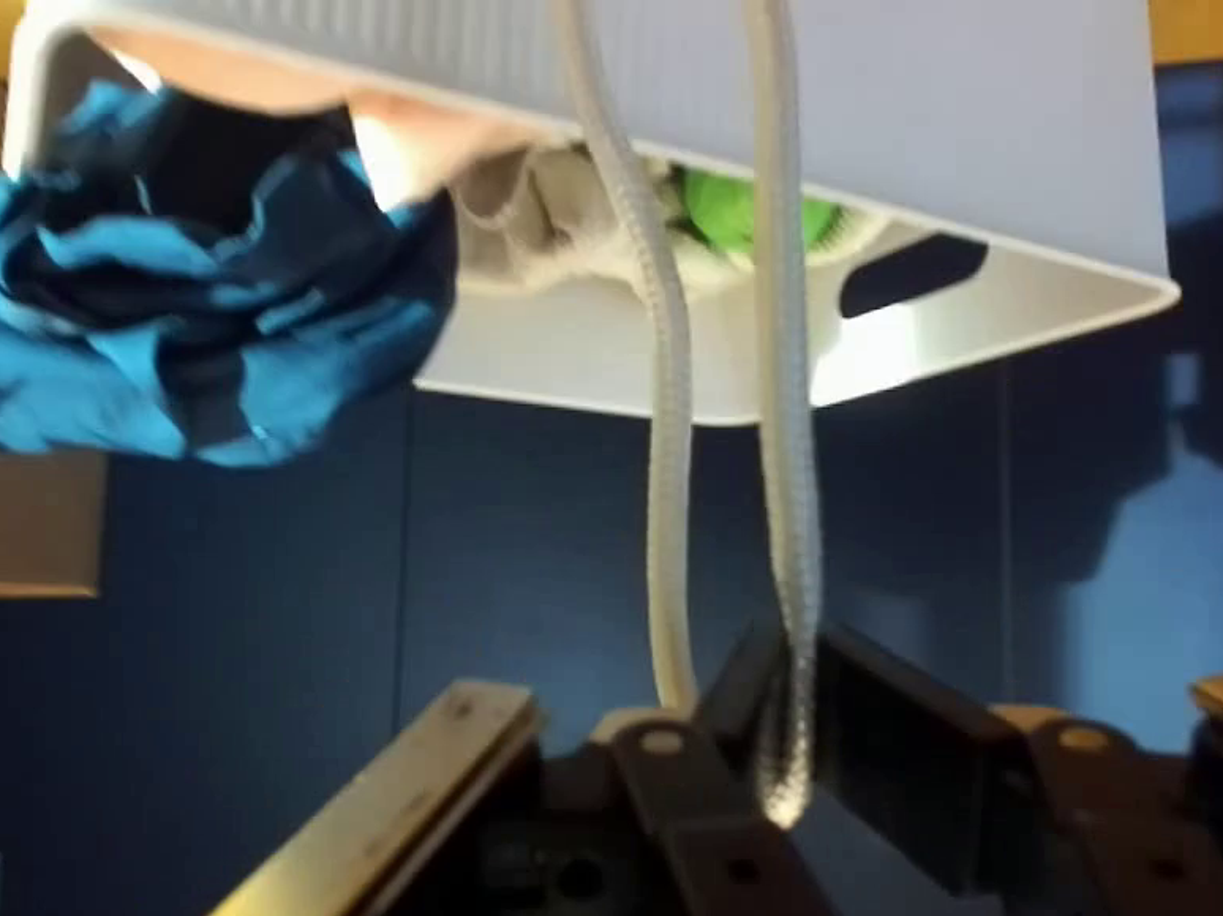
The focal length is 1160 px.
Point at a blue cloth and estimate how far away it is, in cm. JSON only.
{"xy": [57, 318], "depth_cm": 33.3}
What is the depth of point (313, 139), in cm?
34.0
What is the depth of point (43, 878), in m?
1.29
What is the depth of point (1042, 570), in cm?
100.1
